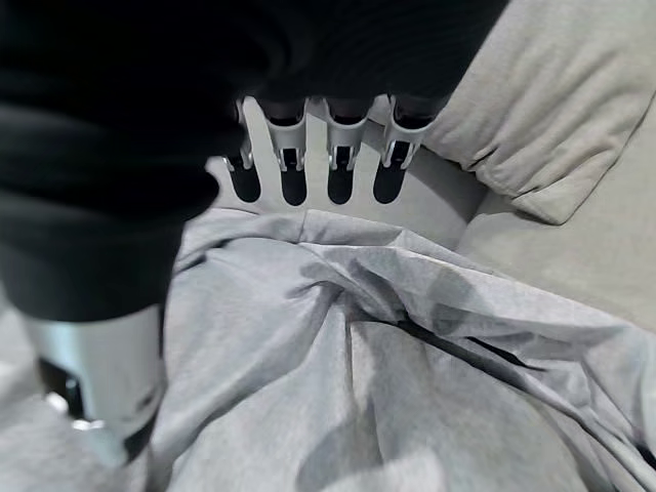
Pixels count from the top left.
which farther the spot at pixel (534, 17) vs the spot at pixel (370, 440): spot at pixel (534, 17)
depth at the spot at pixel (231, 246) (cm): 24.9
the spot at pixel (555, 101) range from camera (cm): 32.4
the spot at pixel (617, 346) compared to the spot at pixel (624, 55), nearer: spot at pixel (617, 346)
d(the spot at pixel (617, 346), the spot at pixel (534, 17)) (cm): 31.6
